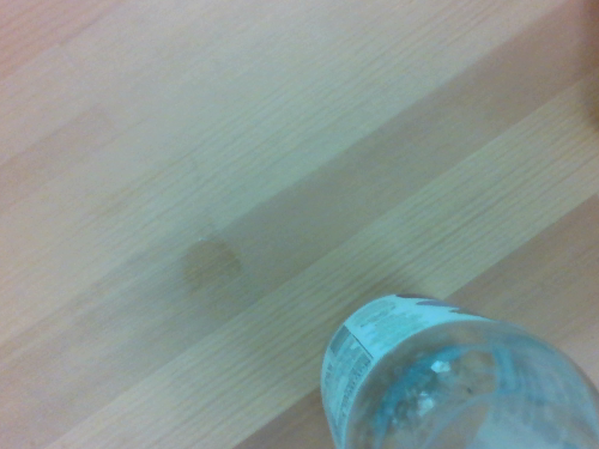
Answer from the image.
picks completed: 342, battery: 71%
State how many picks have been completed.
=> 342 picks have been completed.
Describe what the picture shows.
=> A clear container with a pale printed label sits at the bottom right of a light striped wooden surface that has a small round brown mark on it.
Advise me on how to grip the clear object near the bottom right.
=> Grip it gently around its sides, since thin clear plastic could dent if squeezed hard.
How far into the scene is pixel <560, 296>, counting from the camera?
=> Its depth is about 313mm.
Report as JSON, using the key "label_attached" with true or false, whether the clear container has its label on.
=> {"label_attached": true}
